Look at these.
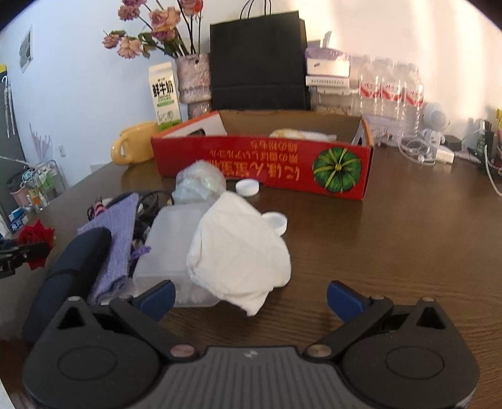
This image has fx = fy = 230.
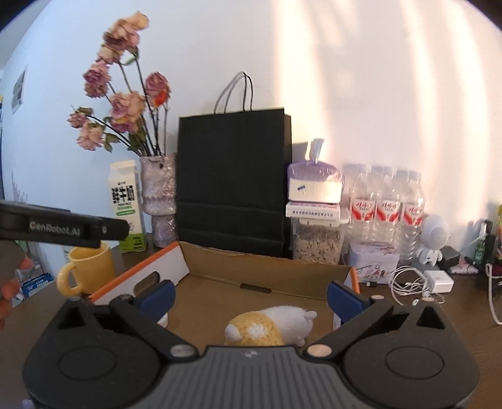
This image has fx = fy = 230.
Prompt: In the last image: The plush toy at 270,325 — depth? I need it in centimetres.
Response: The plush toy at 270,325 lies at roughly 24.5 cm from the camera.

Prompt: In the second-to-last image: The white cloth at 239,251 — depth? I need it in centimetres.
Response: Seen from the camera, the white cloth at 239,251 lies at a depth of 14.0 cm.

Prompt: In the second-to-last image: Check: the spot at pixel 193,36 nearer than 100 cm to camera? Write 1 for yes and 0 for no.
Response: 1

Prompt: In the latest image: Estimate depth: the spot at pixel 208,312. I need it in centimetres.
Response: The range from the camera to the spot at pixel 208,312 is 35.5 cm.

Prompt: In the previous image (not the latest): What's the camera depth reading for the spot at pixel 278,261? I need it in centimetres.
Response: Along the camera's viewing axis, the spot at pixel 278,261 is 15.0 cm out.

